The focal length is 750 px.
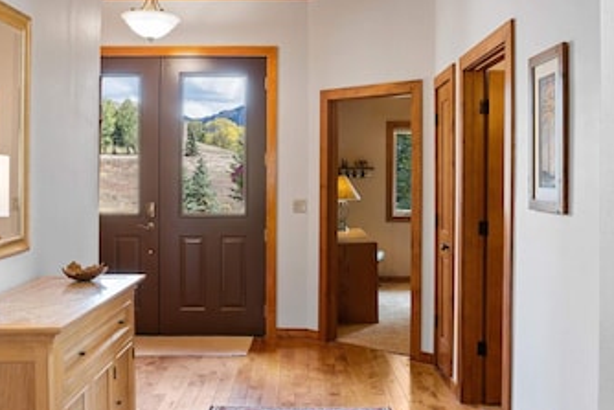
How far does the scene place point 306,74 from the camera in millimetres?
6139

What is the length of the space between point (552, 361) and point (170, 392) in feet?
8.14

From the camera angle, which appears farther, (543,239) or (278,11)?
(278,11)

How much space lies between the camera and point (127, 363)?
10.5ft

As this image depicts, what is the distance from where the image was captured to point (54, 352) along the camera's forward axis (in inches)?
86.8

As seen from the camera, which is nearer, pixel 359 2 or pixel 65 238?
pixel 65 238

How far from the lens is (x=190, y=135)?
20.2ft

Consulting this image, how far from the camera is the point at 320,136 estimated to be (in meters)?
6.07

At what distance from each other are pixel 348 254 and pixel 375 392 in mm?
2178

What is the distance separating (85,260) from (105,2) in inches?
117

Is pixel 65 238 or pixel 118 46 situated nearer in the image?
pixel 65 238

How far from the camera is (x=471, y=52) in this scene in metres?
4.15

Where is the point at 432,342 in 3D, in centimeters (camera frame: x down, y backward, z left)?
(96, -528, -88)

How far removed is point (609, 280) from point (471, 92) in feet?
7.09

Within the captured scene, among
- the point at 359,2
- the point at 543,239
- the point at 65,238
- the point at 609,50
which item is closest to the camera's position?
the point at 609,50

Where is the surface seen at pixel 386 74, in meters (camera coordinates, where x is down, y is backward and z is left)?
(-0.97, -5.56, -0.59)

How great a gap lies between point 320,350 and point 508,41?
10.0 feet

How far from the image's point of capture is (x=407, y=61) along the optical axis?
17.9ft

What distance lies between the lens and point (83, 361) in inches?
99.9

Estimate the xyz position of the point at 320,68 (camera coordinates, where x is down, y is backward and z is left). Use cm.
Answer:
(-110, -605, -11)

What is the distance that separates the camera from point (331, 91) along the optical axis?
5.97m

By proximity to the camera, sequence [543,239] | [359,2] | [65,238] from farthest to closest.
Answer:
[359,2], [65,238], [543,239]

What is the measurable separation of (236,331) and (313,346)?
71 centimetres
